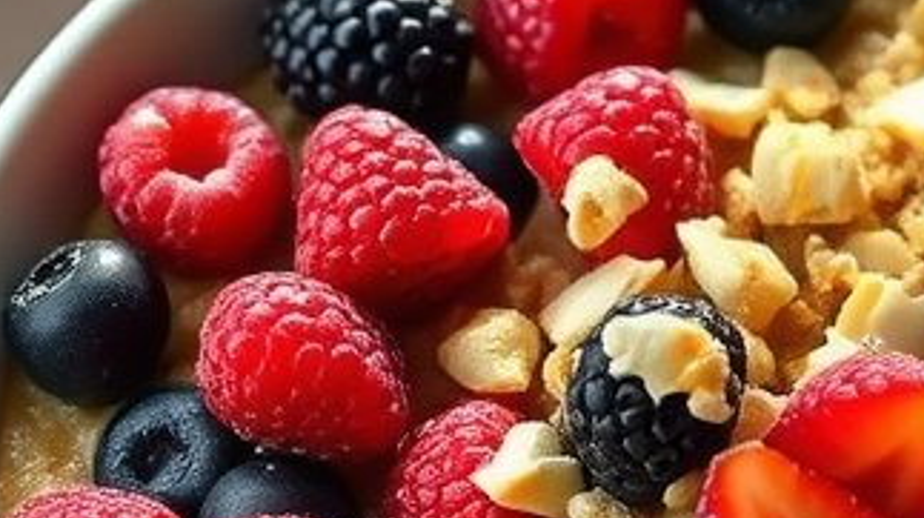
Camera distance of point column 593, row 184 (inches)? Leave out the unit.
19
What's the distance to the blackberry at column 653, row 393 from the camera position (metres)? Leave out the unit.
0.46
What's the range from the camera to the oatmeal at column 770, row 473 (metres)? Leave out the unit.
0.45
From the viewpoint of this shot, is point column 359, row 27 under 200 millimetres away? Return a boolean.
false
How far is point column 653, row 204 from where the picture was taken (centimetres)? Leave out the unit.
48
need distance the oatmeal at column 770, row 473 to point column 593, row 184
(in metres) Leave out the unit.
0.04
